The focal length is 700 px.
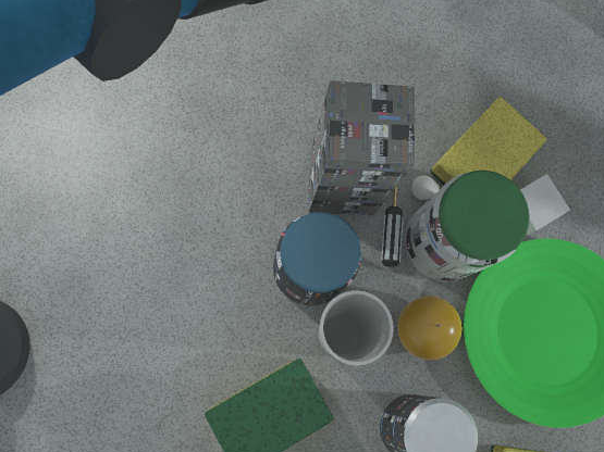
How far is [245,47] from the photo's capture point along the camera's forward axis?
79.1cm

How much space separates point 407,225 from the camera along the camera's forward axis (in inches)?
29.69

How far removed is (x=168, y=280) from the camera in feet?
2.396

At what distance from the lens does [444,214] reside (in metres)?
0.618

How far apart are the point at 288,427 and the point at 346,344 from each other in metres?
0.106

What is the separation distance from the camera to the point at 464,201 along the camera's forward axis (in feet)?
2.040

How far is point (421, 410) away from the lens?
1.978 feet

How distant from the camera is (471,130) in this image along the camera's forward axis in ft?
2.469

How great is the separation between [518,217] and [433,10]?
1.047ft

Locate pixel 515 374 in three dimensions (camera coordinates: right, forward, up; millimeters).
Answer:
(226, 732, -158)

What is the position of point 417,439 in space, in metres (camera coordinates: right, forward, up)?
(0.099, 0.597, -0.184)

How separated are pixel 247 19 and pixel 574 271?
462 mm

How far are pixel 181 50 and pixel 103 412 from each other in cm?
39.2

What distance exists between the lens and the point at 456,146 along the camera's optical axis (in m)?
0.747

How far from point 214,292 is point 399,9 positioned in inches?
15.47

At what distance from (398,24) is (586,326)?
1.323 ft

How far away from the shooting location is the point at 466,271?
2.189 ft

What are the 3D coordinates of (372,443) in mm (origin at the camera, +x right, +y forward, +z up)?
(72, 712, -223)
